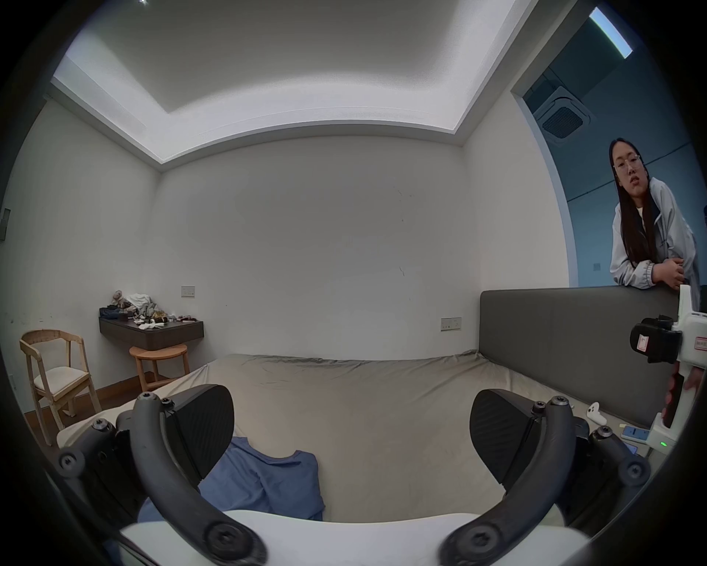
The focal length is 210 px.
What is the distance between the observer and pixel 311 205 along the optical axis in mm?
1506

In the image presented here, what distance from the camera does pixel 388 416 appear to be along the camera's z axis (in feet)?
2.40

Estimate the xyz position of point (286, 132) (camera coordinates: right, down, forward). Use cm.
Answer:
(-58.2, -131.4, 145.1)

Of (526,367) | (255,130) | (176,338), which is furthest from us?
(255,130)

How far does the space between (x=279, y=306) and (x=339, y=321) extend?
45.3cm

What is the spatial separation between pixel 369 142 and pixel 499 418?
1.96 meters

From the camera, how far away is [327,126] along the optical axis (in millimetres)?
1429

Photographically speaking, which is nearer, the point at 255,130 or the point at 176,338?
the point at 176,338

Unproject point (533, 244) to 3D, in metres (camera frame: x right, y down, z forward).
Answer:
(1.044, -0.228, 0.912)

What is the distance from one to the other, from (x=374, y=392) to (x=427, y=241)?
1.12 m

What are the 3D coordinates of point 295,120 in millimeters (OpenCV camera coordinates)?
(-526, -1463, 1460)

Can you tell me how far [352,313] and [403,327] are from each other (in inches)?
15.02

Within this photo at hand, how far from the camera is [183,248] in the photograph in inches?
58.43

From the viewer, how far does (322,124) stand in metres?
1.40

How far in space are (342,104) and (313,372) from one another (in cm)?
221.2

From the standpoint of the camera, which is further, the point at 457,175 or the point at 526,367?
the point at 457,175

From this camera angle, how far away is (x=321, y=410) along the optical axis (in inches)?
30.50

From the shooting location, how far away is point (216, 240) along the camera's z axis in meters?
1.49

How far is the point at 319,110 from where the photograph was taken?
1462mm

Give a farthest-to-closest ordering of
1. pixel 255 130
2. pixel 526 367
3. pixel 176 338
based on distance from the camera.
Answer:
pixel 255 130
pixel 176 338
pixel 526 367

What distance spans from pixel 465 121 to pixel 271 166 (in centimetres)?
168.4

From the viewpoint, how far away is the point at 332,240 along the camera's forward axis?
1.49 metres

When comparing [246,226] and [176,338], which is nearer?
[176,338]
